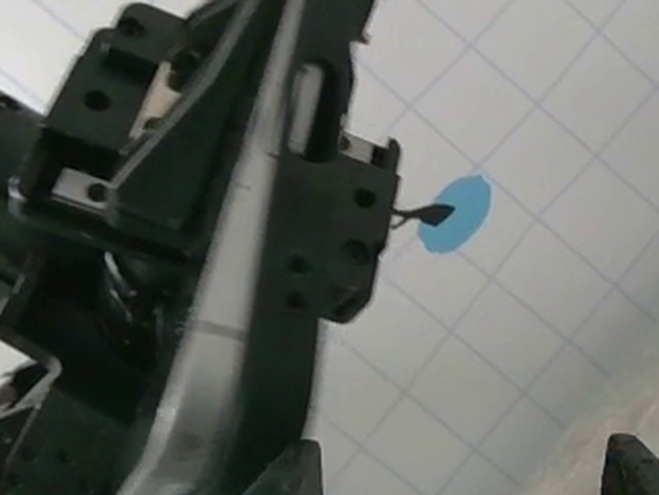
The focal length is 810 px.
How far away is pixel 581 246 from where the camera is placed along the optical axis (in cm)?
75.9

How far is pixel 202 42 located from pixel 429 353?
0.580 meters

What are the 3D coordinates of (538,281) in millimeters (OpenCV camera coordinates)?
(201, 33, 761)

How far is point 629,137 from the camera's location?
0.749 m

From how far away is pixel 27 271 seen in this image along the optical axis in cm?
29.9

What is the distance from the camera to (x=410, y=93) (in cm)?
73.7

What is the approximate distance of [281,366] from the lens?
10.2 cm

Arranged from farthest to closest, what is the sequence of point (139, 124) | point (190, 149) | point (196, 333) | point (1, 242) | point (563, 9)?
point (563, 9), point (1, 242), point (139, 124), point (190, 149), point (196, 333)

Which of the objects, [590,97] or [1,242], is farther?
[590,97]

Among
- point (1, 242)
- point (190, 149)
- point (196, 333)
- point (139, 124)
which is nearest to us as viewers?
point (196, 333)

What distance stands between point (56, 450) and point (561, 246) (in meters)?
0.555

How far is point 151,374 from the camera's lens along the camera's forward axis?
12.45 inches

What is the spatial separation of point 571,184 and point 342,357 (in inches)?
10.67

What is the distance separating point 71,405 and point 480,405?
20.90 inches

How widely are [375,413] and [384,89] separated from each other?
301mm

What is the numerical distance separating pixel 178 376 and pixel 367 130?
0.648 metres

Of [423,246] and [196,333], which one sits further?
[423,246]

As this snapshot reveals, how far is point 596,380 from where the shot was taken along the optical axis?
773 mm

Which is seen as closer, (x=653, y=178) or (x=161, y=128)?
(x=161, y=128)

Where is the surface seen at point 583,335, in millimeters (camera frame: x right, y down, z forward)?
(247, 86, 768)

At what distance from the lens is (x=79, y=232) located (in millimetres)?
229

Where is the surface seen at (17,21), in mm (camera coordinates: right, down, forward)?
(-264, -193, 716)

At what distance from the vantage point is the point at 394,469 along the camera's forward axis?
77.4 centimetres
